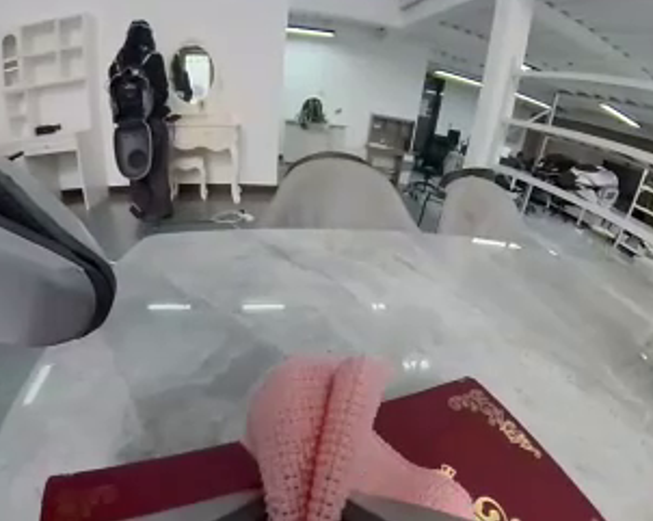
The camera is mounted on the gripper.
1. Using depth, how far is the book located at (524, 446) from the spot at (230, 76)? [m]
3.726 meters
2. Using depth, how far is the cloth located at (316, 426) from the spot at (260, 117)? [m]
3.665 meters
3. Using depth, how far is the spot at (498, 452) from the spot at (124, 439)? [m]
0.206 meters
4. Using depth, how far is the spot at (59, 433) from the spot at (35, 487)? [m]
0.038 meters
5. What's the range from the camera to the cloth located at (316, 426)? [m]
0.085 meters
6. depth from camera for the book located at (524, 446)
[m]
0.133 meters
